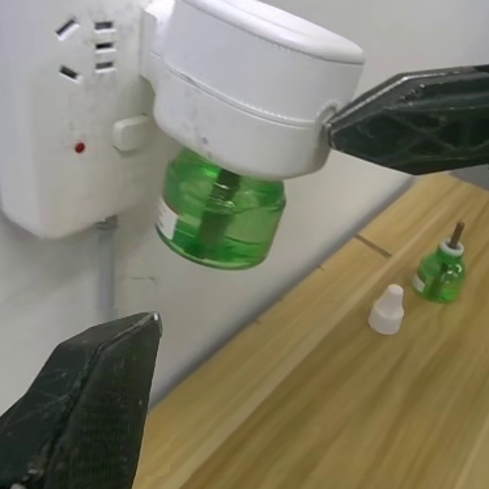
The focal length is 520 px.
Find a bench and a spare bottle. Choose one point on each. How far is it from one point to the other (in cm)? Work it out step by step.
Bench: pixel (400, 471), depth ≈ 33.6 cm
Spare bottle: pixel (442, 269), depth ≈ 46.2 cm
Offset in the image plane ≈ 14.9 cm
Depth offset = 46.2 - 33.6 = 12.6 cm
Total distance = sqrt(offset in the image plane^2 + depth offset^2) = sqrt(14.9^2 + 12.6^2) = 19.5 cm
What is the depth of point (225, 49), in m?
0.133
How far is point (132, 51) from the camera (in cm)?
17.5
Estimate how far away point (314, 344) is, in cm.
41.5
